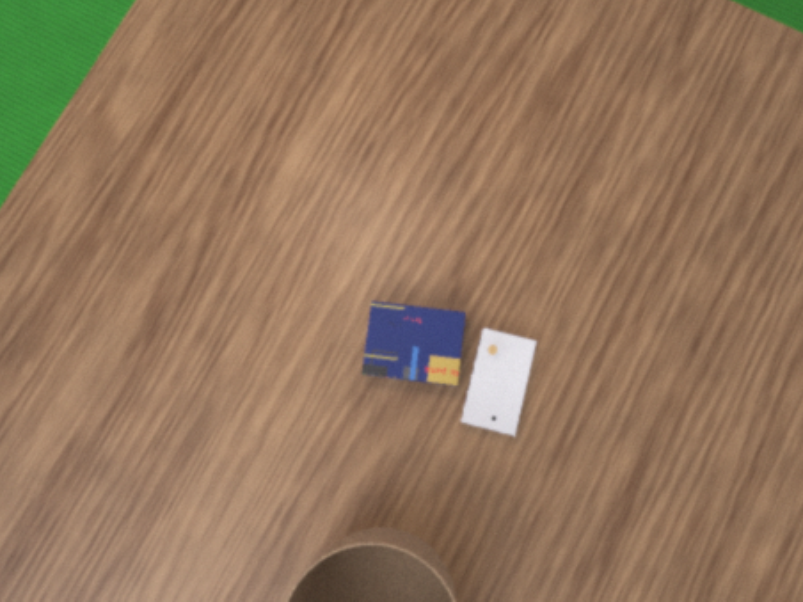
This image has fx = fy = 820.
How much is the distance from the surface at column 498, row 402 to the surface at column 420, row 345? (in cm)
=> 10.4 cm
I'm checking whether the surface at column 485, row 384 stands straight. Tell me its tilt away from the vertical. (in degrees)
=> 89°
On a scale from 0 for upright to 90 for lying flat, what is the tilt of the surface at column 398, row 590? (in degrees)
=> 90°
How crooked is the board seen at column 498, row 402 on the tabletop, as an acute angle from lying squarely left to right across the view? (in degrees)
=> 75°
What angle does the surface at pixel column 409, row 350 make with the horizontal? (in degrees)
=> 0°
